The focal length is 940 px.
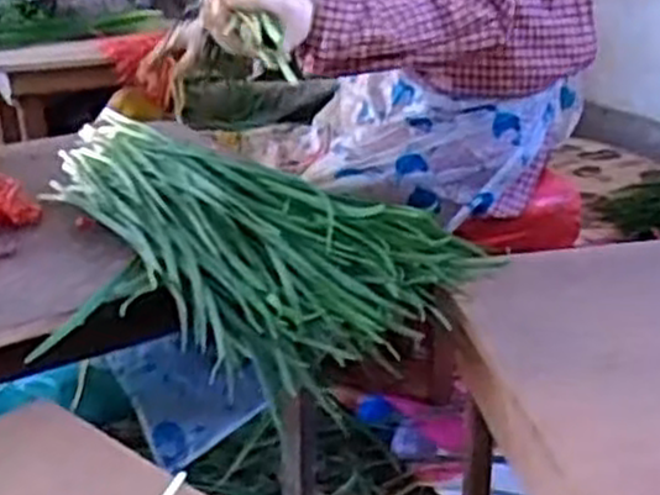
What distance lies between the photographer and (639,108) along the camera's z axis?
247.8 centimetres

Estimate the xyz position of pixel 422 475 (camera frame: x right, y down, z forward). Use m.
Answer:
(0.123, 0.298, 1.257)

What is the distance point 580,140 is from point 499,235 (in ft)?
4.430

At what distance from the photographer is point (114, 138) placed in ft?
3.530

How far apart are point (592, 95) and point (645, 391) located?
2016 mm

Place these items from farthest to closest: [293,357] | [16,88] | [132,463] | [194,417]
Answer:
[16,88]
[194,417]
[293,357]
[132,463]

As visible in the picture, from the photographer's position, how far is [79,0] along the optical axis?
91.78 inches

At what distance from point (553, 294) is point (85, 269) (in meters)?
0.451

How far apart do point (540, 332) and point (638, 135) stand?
182.7 cm

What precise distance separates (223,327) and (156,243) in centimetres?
13.2

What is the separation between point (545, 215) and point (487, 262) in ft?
1.404

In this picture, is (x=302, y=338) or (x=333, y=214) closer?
(x=302, y=338)

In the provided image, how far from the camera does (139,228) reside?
3.132 feet

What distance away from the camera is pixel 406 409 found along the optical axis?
4.646ft

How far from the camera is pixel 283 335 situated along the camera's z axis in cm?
83.4

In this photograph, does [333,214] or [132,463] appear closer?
[132,463]

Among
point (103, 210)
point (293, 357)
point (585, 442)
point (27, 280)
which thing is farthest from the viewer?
point (103, 210)

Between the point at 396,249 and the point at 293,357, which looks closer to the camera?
the point at 293,357

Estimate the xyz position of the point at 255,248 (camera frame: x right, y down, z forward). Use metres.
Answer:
(-0.069, 0.000, 0.892)

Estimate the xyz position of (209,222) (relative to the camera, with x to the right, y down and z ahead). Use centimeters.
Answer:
(-11.7, -2.6, 93.2)

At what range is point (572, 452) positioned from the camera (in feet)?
2.123

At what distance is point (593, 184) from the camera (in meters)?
2.363

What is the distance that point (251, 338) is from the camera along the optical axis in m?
0.835
